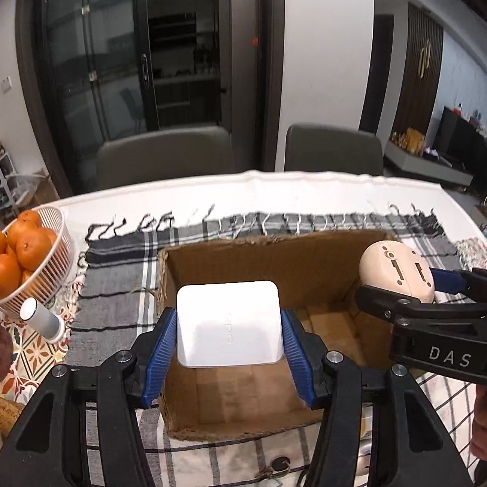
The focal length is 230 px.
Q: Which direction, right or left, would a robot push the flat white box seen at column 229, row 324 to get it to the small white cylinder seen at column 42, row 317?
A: left
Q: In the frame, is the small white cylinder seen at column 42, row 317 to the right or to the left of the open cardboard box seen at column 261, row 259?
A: left
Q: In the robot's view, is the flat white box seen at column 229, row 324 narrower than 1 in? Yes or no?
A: no
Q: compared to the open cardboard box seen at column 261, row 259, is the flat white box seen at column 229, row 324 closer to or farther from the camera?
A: closer
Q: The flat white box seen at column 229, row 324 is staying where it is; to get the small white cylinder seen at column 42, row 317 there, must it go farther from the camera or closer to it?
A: closer
